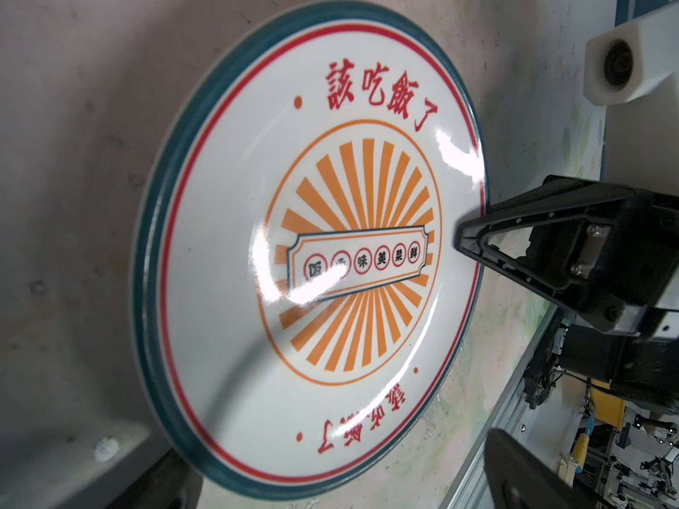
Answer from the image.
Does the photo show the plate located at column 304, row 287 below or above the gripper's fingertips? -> The plate located at column 304, row 287 appears above the gripper's fingertips in the photo.
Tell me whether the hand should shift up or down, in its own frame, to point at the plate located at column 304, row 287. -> Go up.
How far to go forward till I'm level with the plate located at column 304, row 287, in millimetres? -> 32 millimetres.
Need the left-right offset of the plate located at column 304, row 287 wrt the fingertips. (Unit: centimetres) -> From here, 1.6 centimetres to the left.
